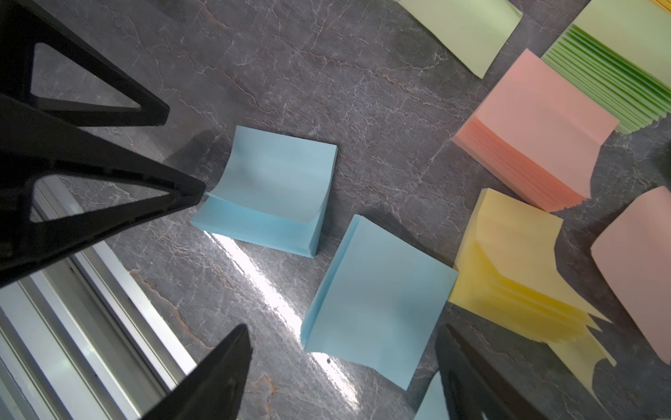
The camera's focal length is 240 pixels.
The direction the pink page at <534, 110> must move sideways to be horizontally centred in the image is left.
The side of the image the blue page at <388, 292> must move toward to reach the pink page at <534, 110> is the right.
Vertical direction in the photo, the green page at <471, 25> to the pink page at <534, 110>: down.
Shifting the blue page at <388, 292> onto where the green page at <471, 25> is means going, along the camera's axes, 7.1 centimetres right, 18.4 centimetres up and 2.7 centimetres forward.
